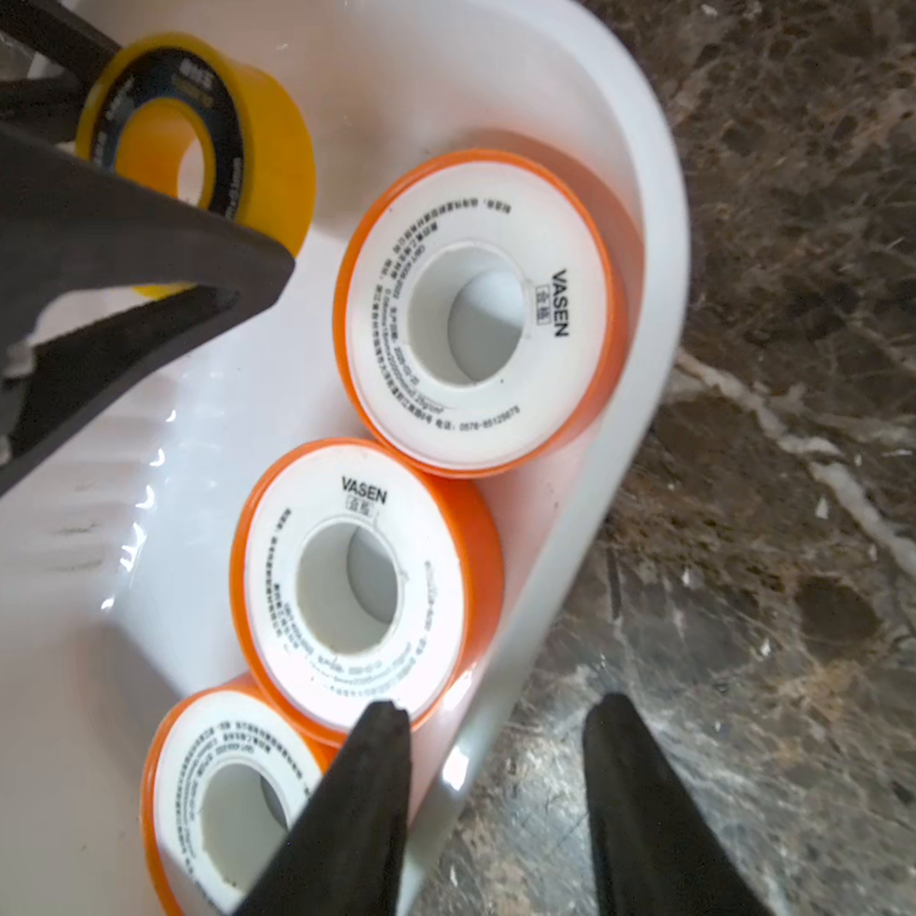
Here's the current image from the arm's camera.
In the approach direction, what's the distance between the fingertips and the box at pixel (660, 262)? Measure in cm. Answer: Close to 1.7 cm.
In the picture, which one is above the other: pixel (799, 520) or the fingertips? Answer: Pixel (799, 520) appears above the fingertips in the picture.
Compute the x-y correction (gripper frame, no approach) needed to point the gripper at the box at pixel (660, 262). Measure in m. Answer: Shift 0.022 m right and 0.068 m up.
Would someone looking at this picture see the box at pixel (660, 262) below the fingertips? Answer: No.
